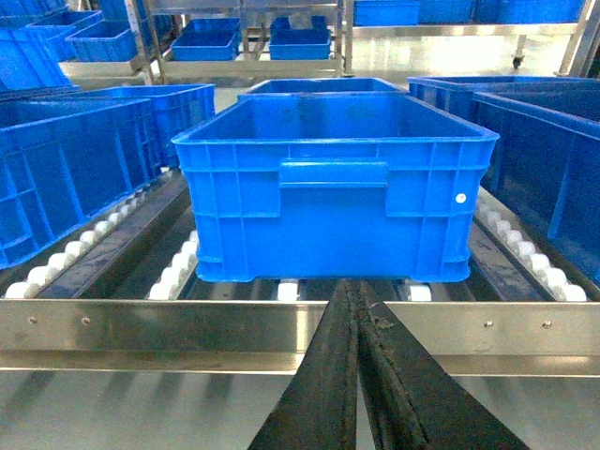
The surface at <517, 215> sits 61.9 cm from the camera.
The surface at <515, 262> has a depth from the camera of 51.7 cm.
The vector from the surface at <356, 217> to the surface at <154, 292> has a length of 24.9 cm.
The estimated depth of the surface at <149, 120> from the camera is 77.2 cm.
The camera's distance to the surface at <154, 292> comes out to 43.8 cm.
